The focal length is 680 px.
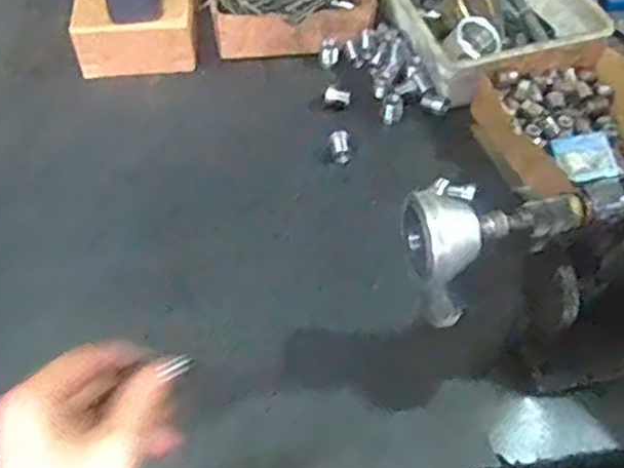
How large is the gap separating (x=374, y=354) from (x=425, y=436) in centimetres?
7.0

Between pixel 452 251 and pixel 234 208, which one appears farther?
pixel 234 208

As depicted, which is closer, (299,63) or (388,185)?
(388,185)

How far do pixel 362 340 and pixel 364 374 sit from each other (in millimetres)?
27

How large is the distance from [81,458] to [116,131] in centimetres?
41.2

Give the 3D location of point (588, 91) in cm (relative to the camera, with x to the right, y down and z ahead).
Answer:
(26.0, -13.3, 67.0)

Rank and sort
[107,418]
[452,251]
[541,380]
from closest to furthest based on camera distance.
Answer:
[107,418] < [452,251] < [541,380]

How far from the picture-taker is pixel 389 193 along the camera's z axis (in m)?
0.623

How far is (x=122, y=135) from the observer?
0.647m

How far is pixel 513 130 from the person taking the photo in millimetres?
637

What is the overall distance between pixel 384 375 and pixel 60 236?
275mm

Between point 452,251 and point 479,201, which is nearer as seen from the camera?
point 452,251

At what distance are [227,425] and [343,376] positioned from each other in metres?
0.093

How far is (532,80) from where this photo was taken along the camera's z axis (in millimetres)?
661

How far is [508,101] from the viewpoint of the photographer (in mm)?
659

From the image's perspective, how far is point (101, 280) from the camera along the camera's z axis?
521 mm

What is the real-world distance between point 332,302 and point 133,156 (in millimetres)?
233

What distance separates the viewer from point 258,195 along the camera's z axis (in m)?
0.600

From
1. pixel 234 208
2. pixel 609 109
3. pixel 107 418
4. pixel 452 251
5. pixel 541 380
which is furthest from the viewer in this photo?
pixel 609 109

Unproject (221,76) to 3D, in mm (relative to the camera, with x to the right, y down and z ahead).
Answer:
(-95, -162, 709)

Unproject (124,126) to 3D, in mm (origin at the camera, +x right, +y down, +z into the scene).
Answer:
(-181, -103, 654)

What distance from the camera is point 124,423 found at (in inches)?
12.52

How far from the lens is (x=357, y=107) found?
687mm
